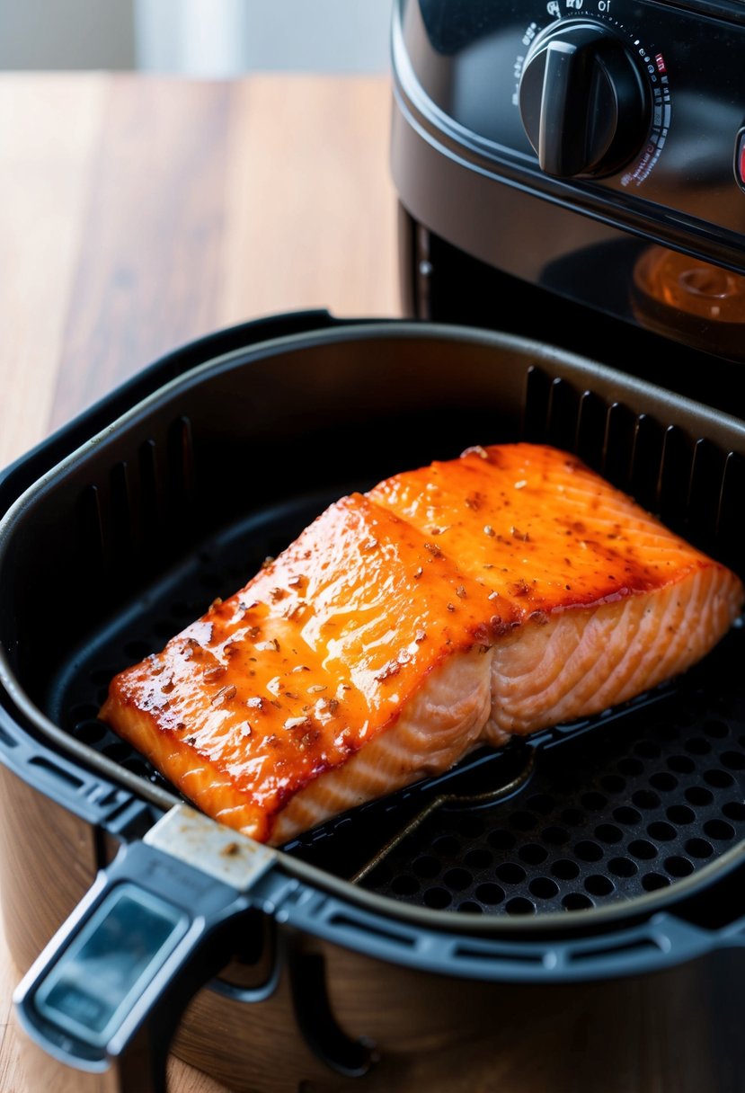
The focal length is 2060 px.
Looking through the camera, pixel (274, 909) is about 49.1 cm away.
Looking through the camera, pixel (59, 790) is about 51.4 cm away.
Looking through the camera, the salmon fillet at (419, 636) is about 62.2 cm away.
